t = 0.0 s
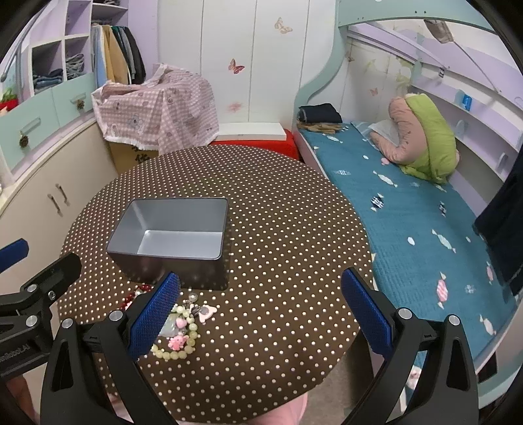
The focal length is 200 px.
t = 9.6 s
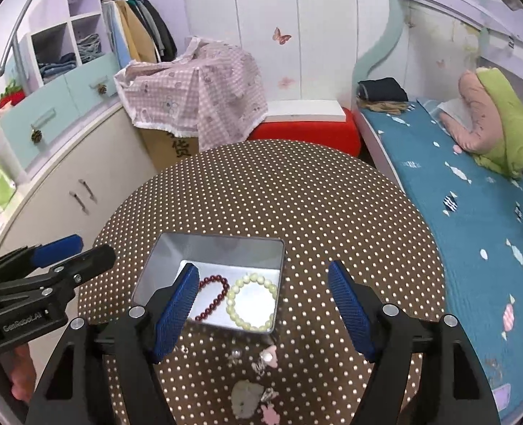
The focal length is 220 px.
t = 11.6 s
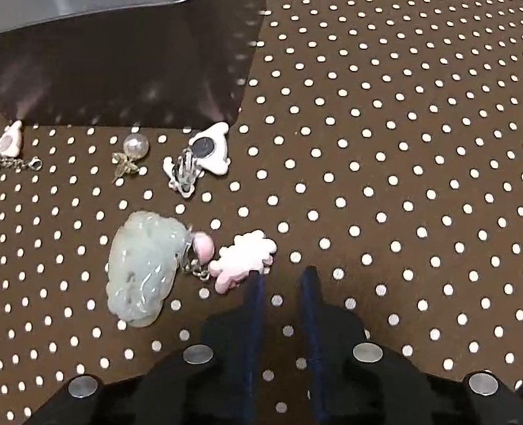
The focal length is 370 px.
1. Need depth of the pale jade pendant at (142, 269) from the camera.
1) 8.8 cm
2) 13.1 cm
2
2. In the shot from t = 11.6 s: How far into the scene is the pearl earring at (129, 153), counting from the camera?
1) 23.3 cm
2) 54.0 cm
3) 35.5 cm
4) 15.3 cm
4
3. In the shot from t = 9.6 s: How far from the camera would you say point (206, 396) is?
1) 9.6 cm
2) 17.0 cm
2
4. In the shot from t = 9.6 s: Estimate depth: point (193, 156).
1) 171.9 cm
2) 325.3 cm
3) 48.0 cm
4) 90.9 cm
3
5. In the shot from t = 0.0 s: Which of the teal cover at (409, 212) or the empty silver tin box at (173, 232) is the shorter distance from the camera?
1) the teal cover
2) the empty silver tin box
2
